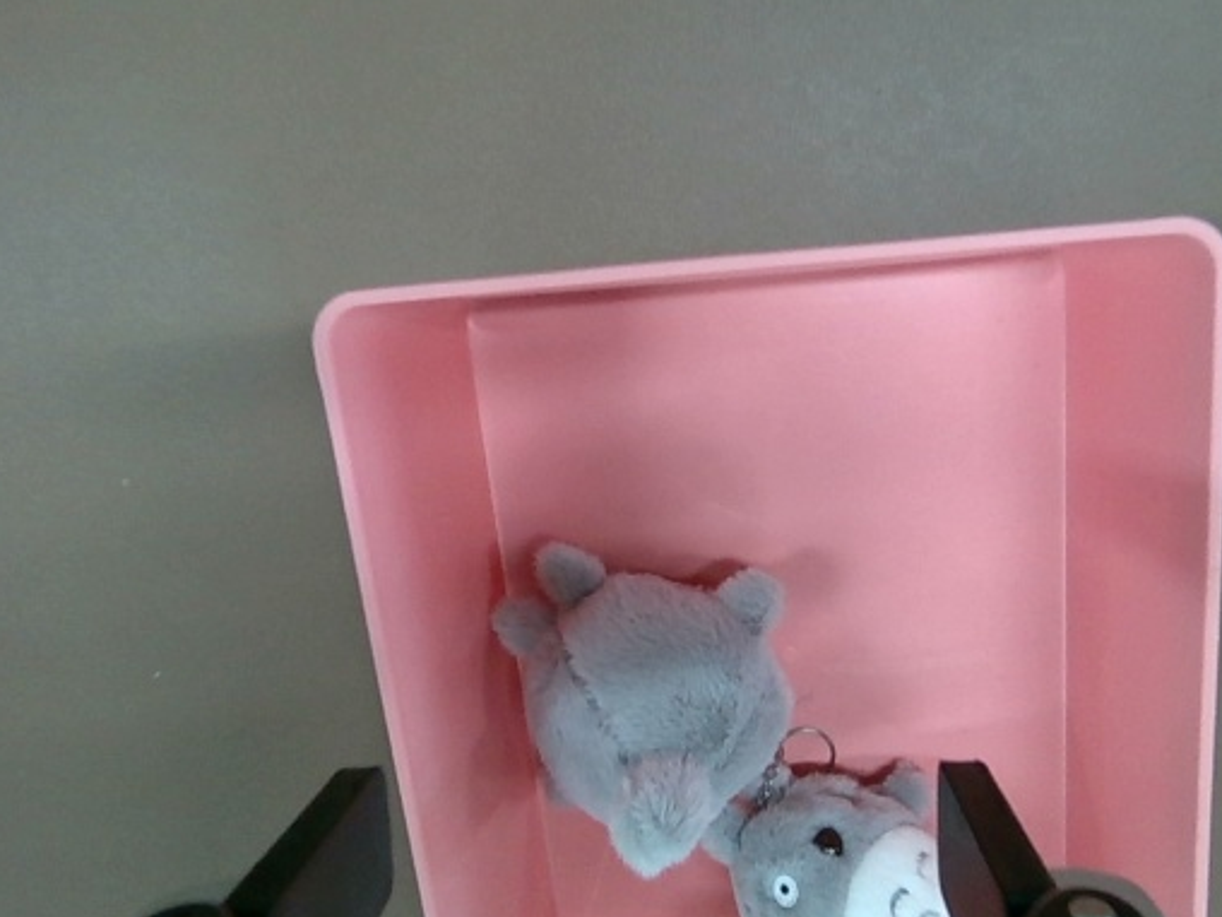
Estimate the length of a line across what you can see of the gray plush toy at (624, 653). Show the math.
Actual span: about 10.7 cm
Opposite edges: (536, 573), (759, 775)
Span in the image = sqrt((759 - 536)^2 + (775 - 573)^2) = 301 px
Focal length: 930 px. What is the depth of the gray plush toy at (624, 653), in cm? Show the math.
Distance from the camera = focal length * actual span / span in the image = 930 * 10.7 / 301 = 33.1 cm
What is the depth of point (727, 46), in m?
0.317
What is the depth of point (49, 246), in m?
0.340
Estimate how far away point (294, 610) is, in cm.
37.3
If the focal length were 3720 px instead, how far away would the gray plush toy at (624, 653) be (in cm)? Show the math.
Distance from the camera = focal length * actual span / span in the image = 3720 * 10.7 / 301 = 132.2 cm
